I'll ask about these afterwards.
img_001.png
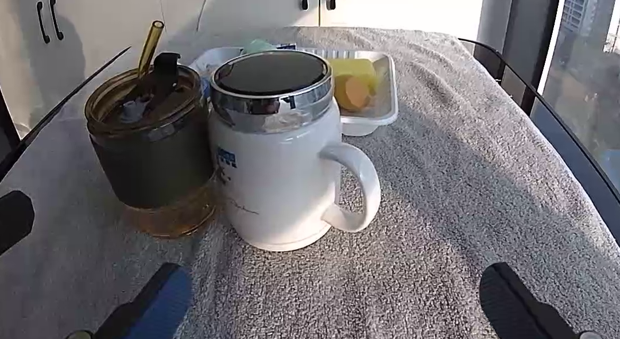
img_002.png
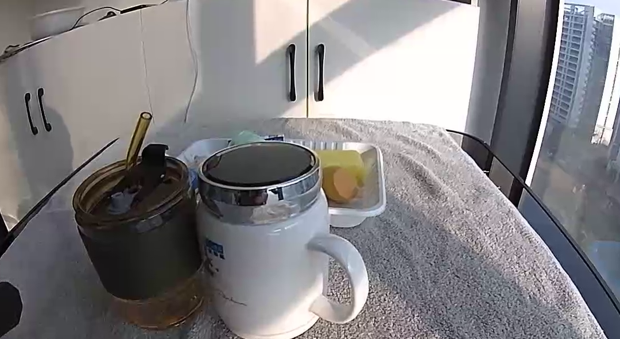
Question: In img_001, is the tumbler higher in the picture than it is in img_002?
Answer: yes

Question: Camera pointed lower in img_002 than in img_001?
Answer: no

